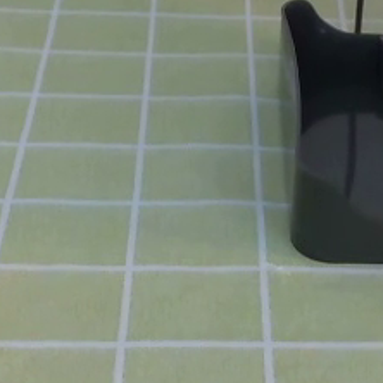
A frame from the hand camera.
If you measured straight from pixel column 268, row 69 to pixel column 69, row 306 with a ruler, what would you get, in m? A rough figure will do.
0.19 m
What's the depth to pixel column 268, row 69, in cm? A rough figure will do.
52 cm
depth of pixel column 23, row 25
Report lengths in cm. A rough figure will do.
56 cm
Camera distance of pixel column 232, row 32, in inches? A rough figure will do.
22 in
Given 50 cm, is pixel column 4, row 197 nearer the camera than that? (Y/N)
Y
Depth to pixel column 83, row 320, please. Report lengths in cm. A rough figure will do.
37 cm
